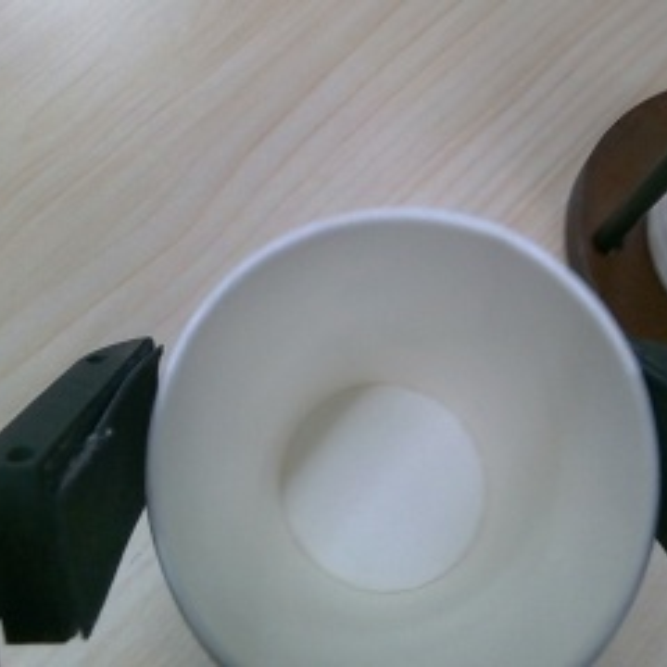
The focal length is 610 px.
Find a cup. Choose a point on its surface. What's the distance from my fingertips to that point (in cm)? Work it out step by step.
Where the fingertips would meet: at (374, 373), depth: about 11.4 cm
Cup: at (487, 404), depth: about 11.8 cm
Ahead = object depth - fingertip depth = 11.8 - 11.4 = 0.4 cm
Right of the fingertips: about 2.3 cm
Down from the fingertips: about 0.6 cm
Distance = sqrt(ahead^2 + right^2 + down^2) = sqrt(0.4^2 + 2.3^2 + 0.6^2) = 2.4 cm
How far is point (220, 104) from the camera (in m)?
0.196
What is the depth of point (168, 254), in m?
0.181
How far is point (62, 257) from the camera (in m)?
0.181
